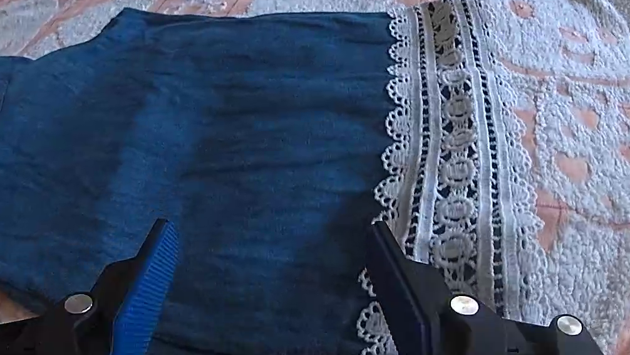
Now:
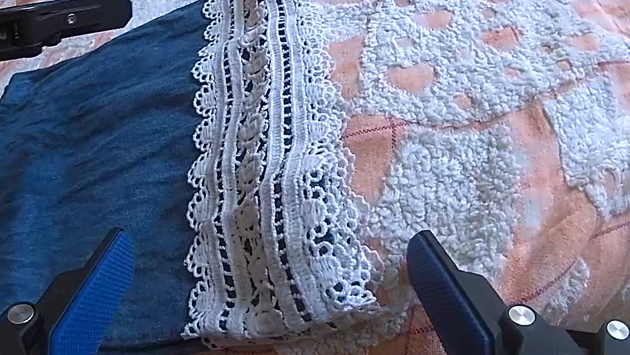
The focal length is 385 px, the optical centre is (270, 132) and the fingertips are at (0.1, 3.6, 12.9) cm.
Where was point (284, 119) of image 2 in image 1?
[492, 173]
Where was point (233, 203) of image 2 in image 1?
[428, 230]
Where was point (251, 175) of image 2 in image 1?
[459, 214]
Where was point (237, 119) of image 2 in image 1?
[436, 154]
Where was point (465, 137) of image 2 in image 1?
[605, 234]
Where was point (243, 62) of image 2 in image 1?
[442, 99]
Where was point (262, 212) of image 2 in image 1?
[480, 250]
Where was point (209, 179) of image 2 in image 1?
[402, 201]
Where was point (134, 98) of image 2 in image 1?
[310, 93]
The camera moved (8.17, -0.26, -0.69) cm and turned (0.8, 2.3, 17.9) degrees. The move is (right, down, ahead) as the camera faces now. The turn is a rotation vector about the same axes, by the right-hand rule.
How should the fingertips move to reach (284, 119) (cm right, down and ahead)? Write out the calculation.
In image 1: (492, 173)
Lens distortion: too large to triangulate
Depth by eye ≈ 14.8 cm
Right of the camera = (x − centre x) × depth ÷ focal length = (284 − 270) × 14.8 ÷ 385 = 0.5 cm
Down from the camera = (y − centre y) × depth ÷ focal length = (119 − 132) × 14.8 ÷ 385 = -0.5 cm
Offset = (right, down, depth) − fingertips = (0.5, -0.5, 14.8) − (0.1, 3.6, 12.9) = (0.4, -4.1, 1.9) cm
Between the fingers? no
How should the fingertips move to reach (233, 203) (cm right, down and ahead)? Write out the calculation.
In image 1: (428, 230)
Lens distortion: too large to triangulate
Depth by eye ≈ 14.4 cm
Right of the camera = (x − centre x) × depth ÷ focal length = (233 − 270) × 14.4 ÷ 385 = -1.4 cm
Down from the camera = (y − centre y) × depth ÷ focal length = (203 − 132) × 14.4 ÷ 385 = 2.7 cm
Offset = (right, down, depth) − fingertips = (-1.4, 2.7, 14.4) − (0.1, 3.6, 12.9) = (-1.5, -0.9, 1.5) cm
Between the fingers? no
